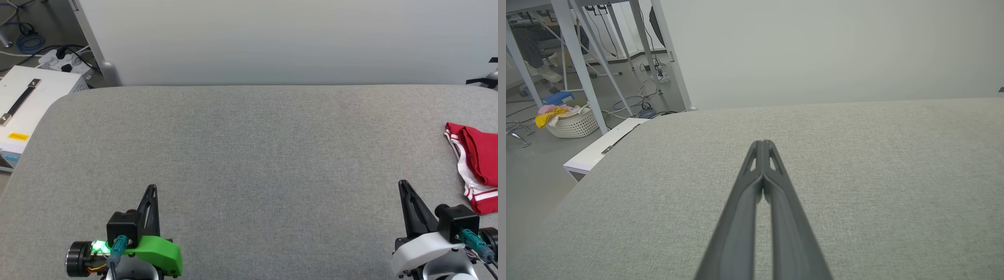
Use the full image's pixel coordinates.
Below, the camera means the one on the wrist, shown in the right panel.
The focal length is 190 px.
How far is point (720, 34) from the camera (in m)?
0.592
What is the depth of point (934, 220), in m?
0.202
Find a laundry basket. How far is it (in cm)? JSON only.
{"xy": [572, 120], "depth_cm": 104.2}
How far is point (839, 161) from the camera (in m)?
0.283
